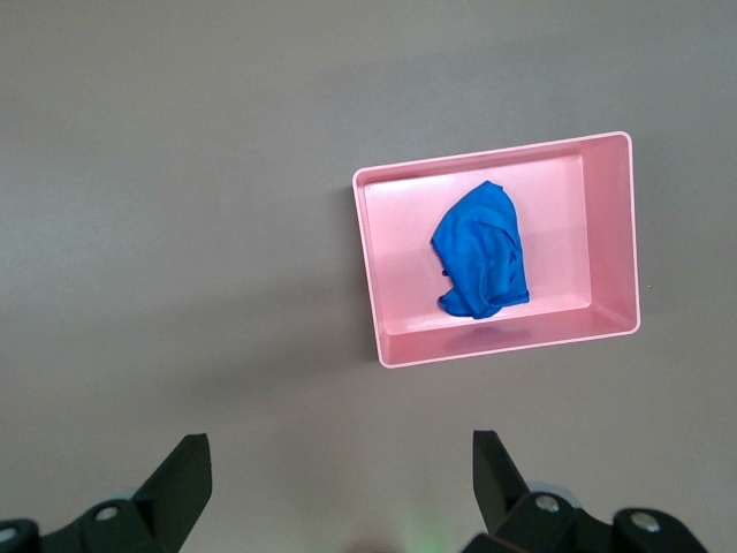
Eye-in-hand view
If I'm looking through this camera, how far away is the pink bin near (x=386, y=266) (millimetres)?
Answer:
I'd say 623 millimetres.
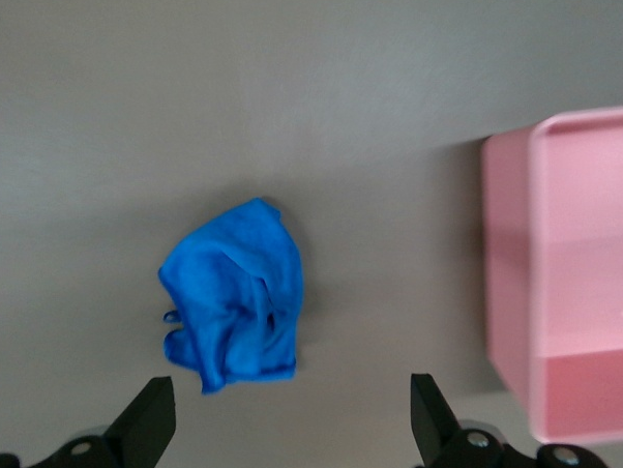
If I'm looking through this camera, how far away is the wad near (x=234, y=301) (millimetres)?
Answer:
I'd say 334 millimetres.
